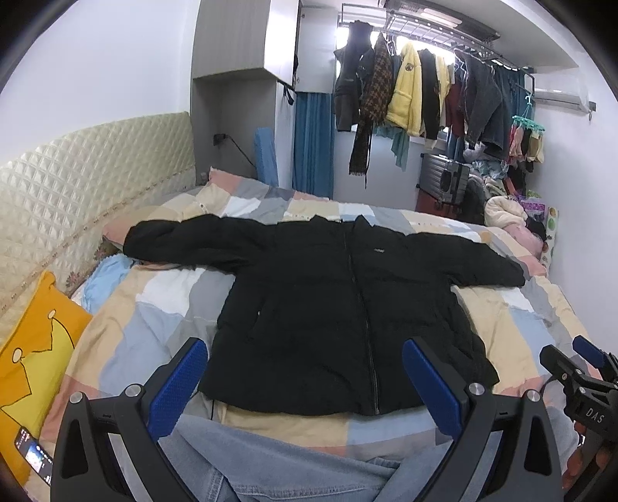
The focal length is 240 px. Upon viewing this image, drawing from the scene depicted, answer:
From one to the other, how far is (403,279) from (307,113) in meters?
2.10

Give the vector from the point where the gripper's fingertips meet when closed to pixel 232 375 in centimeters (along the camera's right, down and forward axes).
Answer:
(-11.9, 13.7, 21.0)

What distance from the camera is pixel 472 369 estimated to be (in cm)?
33.6

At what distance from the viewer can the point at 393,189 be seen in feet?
7.97

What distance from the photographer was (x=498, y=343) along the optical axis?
1.437 feet

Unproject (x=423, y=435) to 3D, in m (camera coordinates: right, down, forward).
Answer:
(0.197, 0.282, 0.292)

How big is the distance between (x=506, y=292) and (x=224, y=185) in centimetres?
129.1

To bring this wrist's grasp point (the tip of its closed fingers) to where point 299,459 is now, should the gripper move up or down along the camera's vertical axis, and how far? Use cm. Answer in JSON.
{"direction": "down", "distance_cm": 23.4}

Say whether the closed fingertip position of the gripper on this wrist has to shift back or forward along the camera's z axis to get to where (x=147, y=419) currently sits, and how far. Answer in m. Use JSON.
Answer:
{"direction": "back", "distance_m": 0.078}

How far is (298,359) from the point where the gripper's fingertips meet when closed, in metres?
0.28

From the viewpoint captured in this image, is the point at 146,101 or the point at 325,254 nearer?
the point at 325,254

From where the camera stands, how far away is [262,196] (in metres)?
1.16

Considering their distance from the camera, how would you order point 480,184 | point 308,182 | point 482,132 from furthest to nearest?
1. point 308,182
2. point 480,184
3. point 482,132

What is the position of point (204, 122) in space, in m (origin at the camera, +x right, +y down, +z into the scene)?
(-0.691, -0.982, 1.262)

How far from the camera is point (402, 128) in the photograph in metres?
1.29

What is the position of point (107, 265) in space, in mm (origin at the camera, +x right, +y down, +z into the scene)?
(-704, -13, 618)

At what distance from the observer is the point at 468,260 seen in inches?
26.02

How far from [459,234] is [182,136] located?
1456 mm

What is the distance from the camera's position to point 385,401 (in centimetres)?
32.8

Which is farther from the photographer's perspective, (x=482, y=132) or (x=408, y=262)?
(x=482, y=132)

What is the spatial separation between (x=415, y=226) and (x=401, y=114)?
824 mm

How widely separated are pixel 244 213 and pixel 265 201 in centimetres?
17.2

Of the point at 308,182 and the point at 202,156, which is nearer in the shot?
the point at 202,156

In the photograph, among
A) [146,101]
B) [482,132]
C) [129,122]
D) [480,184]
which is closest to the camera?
[129,122]

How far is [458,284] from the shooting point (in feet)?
2.05

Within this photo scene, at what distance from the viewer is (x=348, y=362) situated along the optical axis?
0.38 metres

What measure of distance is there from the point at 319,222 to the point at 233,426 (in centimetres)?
69.0
